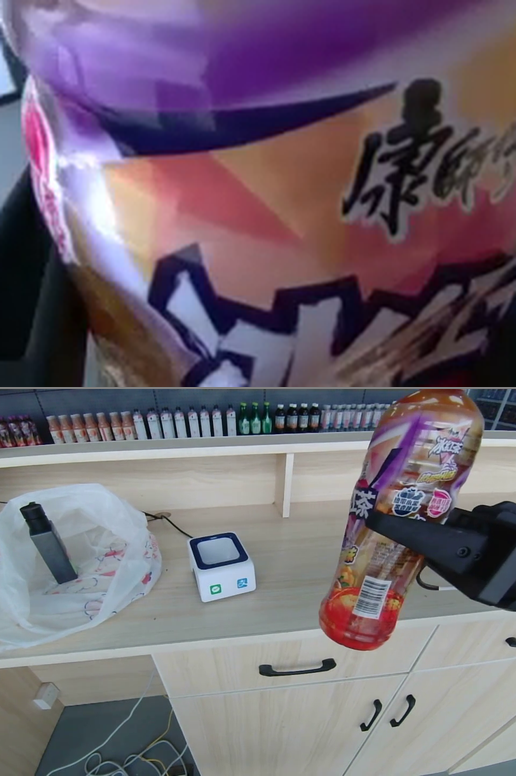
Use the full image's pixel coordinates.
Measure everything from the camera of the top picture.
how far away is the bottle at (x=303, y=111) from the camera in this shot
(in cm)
7 centimeters
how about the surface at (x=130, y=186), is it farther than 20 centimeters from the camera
no
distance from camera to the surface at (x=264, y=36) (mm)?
65 millimeters
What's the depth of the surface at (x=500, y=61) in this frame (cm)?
7 centimeters
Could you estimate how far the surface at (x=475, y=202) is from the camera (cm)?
8 centimeters
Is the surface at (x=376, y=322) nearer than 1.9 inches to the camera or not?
no
